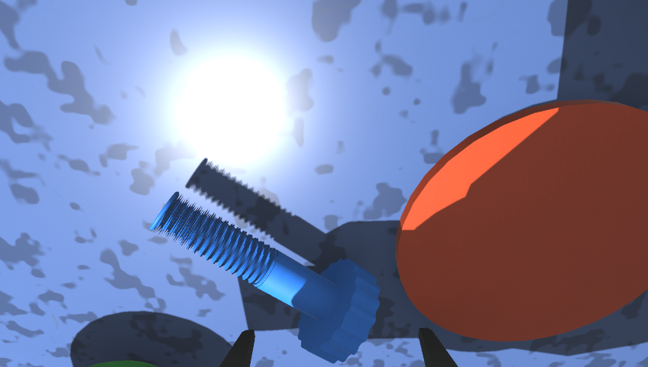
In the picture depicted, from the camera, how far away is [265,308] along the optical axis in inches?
4.78

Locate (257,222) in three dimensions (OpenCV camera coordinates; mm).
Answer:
(-21, 12, 104)

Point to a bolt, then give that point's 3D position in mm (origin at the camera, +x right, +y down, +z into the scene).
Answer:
(285, 280), at (-10, 26, 89)

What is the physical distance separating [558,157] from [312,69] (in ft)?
0.228

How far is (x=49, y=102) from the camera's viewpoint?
0.086 m

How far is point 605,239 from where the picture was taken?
0.101m

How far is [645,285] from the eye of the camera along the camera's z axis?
110 millimetres

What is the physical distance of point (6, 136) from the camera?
0.298 feet

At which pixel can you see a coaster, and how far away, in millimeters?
[532, 223], 98 millimeters

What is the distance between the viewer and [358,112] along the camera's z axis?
0.087 m

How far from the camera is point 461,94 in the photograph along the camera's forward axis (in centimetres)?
8.5

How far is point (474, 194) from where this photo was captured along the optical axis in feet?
0.308

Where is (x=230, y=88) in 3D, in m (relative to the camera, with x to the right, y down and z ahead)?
(-0.024, -0.024, 0.084)
